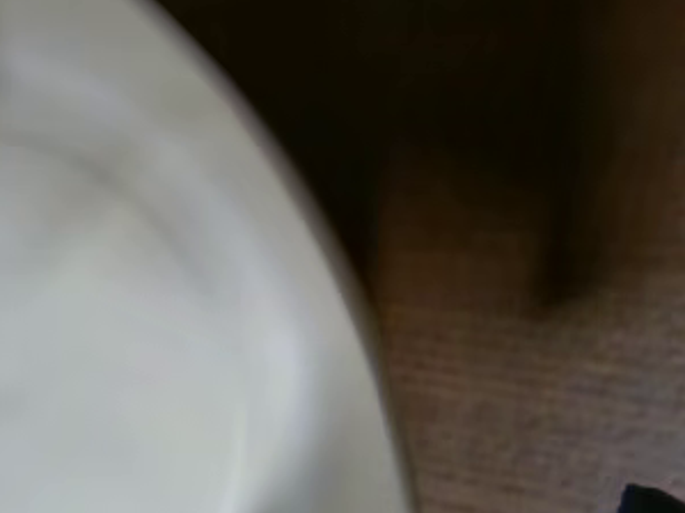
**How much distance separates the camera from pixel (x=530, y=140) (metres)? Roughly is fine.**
0.13 m

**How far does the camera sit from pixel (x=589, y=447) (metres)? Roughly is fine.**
0.14 m

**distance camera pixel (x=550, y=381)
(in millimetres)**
136 mm

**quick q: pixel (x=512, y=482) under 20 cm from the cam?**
yes

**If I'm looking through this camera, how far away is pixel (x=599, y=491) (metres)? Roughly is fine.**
0.14 m

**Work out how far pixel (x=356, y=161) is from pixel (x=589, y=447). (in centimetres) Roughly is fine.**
6 cm

